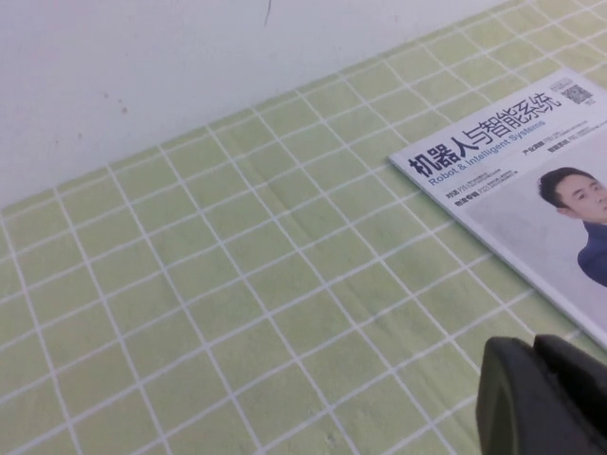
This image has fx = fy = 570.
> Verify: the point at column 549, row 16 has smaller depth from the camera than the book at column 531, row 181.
no
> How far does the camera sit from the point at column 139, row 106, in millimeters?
510
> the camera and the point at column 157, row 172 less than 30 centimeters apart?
no
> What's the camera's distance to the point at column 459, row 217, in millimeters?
463
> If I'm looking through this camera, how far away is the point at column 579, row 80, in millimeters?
570
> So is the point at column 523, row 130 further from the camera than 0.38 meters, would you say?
yes
